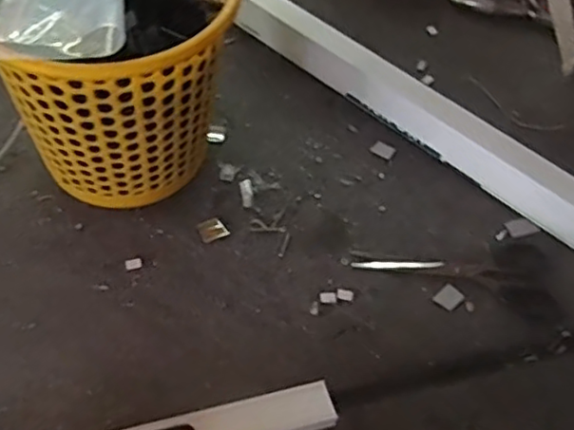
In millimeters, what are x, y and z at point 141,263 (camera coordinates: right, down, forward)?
(-124, 41, 534)

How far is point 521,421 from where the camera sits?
1.639 ft

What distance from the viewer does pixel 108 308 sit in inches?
20.01

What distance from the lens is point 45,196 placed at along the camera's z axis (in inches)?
22.35

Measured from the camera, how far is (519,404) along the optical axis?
1.658ft

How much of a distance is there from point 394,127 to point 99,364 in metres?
0.368

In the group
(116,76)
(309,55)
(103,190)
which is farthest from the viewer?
(309,55)

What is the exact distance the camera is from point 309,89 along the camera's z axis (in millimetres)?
691

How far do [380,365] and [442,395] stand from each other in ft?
0.163

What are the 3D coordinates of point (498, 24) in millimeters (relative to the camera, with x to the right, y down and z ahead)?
(248, -226, 768)

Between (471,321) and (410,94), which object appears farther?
(410,94)

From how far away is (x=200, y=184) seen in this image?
0.591 meters

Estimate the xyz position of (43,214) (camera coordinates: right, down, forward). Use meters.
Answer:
(-0.220, -0.001, 0.556)

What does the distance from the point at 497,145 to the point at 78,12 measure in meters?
0.376

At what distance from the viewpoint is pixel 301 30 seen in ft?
2.188

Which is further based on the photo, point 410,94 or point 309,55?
point 309,55

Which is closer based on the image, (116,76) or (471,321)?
(116,76)

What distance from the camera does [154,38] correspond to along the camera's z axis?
44.6 centimetres

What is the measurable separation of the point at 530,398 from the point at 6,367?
1.313ft

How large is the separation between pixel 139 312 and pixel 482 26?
0.529m

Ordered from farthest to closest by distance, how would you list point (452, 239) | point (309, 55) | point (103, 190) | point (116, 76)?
point (309, 55), point (452, 239), point (103, 190), point (116, 76)

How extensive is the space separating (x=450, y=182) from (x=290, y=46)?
8.88 inches

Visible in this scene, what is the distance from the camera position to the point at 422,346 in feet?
1.723
